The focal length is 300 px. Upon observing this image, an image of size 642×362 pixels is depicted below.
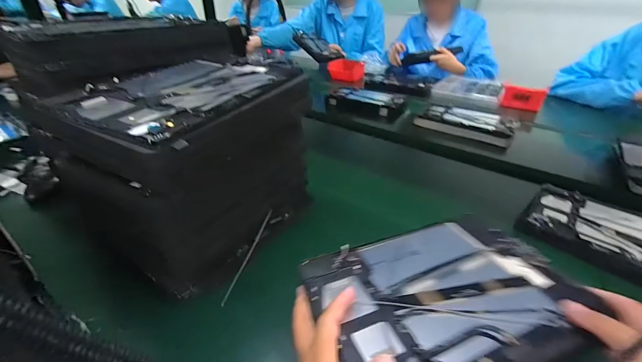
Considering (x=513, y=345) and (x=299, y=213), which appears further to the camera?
(x=299, y=213)

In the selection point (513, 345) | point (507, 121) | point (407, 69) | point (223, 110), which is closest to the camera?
point (513, 345)

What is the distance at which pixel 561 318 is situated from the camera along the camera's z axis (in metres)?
0.245

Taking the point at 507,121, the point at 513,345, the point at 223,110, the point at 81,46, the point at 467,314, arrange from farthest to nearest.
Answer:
the point at 507,121
the point at 81,46
the point at 223,110
the point at 467,314
the point at 513,345

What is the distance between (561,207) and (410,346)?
44.2cm

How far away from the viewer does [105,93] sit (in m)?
0.298

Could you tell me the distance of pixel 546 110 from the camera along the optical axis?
109.3cm

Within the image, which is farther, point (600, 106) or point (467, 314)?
point (600, 106)

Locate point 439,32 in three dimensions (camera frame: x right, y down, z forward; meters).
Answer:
(0.540, -0.677, 1.363)

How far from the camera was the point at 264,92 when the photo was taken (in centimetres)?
32.4

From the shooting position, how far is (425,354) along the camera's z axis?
0.222 m

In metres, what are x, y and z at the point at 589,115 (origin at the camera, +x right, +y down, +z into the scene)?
(0.897, -0.218, 0.999)

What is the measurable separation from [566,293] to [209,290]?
1.211 feet

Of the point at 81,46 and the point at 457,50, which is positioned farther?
the point at 457,50

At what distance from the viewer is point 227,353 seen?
0.347 metres

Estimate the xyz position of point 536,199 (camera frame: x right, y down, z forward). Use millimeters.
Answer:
(369, 32, 511)

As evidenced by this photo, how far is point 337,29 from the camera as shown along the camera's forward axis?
5.080 ft

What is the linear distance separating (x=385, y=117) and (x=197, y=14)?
2.107 metres

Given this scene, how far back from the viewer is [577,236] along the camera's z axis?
438 mm

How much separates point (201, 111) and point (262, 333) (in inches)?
11.07

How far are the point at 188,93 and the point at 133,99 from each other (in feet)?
0.167

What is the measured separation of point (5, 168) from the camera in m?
0.635

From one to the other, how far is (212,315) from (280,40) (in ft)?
4.670
